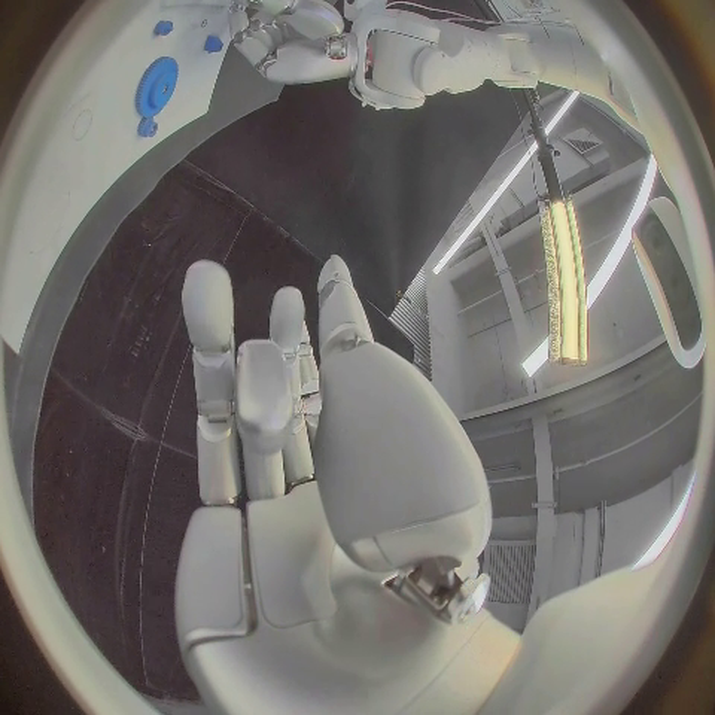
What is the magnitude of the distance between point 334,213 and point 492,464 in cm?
234.5

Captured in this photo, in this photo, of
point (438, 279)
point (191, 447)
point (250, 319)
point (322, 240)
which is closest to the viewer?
point (191, 447)

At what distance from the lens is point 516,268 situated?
2111 mm

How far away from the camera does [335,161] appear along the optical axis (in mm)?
761

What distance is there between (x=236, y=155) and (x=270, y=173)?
175 mm

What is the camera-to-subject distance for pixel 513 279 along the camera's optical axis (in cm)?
192.0

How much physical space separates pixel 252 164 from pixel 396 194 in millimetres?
721

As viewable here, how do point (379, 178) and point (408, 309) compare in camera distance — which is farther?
point (408, 309)

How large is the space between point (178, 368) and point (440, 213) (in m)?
1.420

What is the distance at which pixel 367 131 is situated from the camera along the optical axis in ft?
2.292

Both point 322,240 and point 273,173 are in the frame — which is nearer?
point 273,173

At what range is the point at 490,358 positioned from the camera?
2.206 metres

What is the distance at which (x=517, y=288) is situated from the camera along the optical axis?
2.055 m

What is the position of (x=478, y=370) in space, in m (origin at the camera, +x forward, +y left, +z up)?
(2.243, -1.616, -0.130)

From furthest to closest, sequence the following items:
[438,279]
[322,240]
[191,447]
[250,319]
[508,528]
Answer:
[438,279], [508,528], [322,240], [250,319], [191,447]

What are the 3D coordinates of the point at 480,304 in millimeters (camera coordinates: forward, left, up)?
(2526, -1873, 612)

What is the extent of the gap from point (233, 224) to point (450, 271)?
299.8 cm

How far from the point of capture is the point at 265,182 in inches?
29.05

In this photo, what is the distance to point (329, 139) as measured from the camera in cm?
69.2

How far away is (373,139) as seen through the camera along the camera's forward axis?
0.724 metres

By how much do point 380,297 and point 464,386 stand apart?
1.542 m

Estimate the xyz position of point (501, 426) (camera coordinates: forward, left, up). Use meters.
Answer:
(1.508, -1.382, -0.513)
